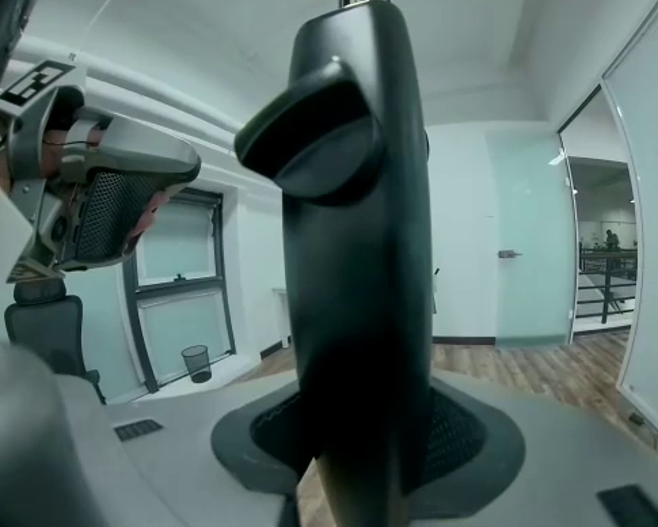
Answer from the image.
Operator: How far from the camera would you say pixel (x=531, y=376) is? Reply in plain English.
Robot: Estimated at 1.04m.
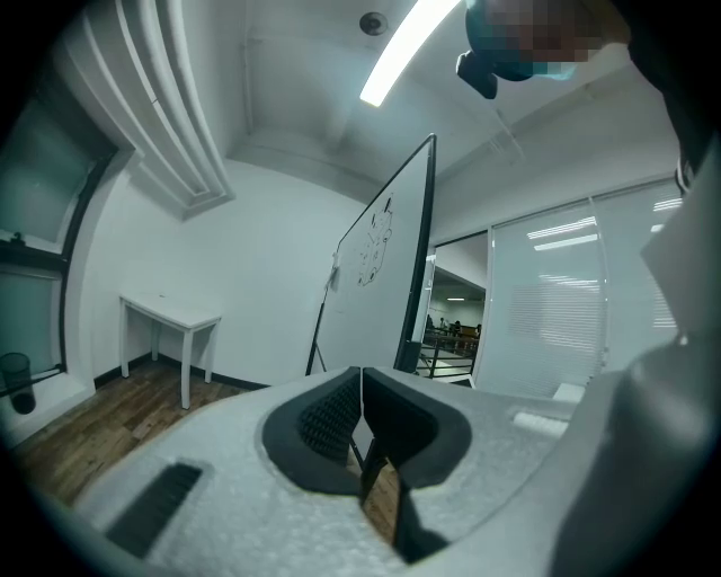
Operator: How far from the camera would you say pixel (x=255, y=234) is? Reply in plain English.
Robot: Estimated at 1.62m.
